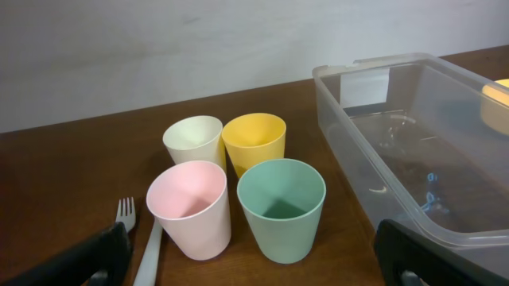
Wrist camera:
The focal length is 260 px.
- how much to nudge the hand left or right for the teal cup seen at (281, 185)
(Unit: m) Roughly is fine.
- Right by 0.03 meters
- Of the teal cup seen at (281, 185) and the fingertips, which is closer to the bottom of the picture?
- The fingertips
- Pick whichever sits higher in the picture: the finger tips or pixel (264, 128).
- Pixel (264, 128)
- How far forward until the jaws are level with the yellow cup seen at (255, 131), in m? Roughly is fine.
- 0.25 meters
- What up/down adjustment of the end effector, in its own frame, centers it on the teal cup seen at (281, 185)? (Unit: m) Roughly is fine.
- Down by 0.09 meters
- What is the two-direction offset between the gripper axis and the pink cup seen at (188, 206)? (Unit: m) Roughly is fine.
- Left by 0.07 meters / down by 0.12 meters
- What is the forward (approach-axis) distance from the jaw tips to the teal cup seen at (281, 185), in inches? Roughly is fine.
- 6 inches
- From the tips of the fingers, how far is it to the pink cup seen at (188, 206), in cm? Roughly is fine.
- 21 centimeters
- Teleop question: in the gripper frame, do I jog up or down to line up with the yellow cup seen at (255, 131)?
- Down
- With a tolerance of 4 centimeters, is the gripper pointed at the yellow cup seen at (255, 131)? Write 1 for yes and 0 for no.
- 0
